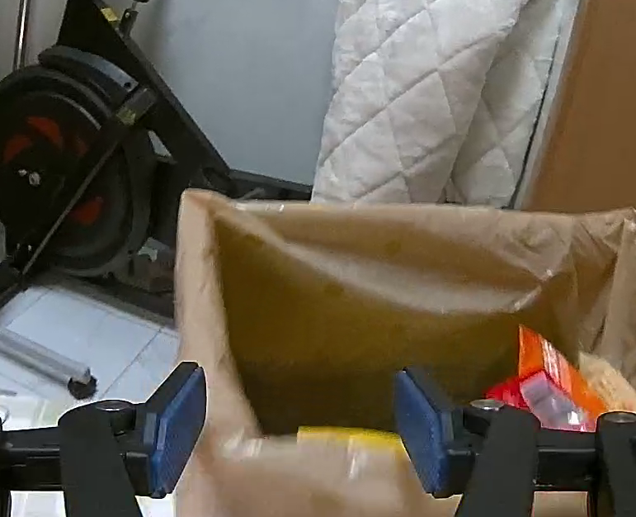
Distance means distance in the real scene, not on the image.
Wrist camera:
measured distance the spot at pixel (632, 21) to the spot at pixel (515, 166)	24.8 centimetres
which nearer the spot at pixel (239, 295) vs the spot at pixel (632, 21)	the spot at pixel (239, 295)
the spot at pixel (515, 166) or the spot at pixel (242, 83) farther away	the spot at pixel (242, 83)
